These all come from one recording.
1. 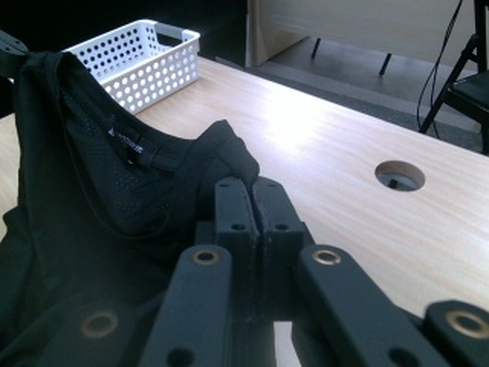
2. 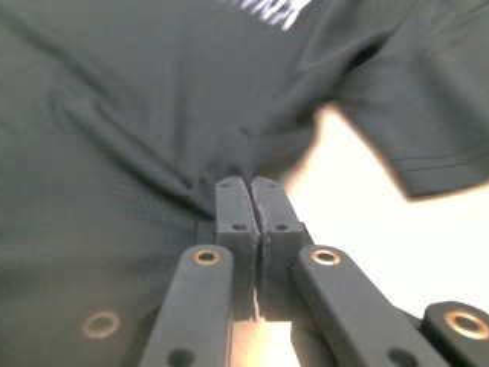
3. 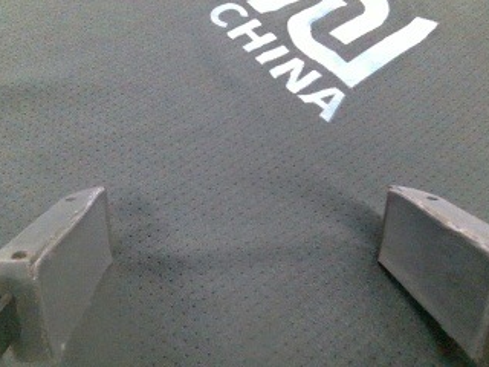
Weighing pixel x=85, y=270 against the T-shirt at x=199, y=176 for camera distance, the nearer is pixel x=85, y=270.
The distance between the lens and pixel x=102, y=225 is 0.09 m.
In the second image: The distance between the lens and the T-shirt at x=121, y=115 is 0.18 m.
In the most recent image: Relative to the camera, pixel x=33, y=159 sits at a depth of 0.14 m.
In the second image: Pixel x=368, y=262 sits 0.14 m from the camera.
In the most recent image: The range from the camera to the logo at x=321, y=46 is 0.19 m.
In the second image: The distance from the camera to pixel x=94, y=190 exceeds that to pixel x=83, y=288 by 0.04 m.
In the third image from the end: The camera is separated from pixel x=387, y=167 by 0.39 m.
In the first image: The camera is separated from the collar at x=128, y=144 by 0.20 m.
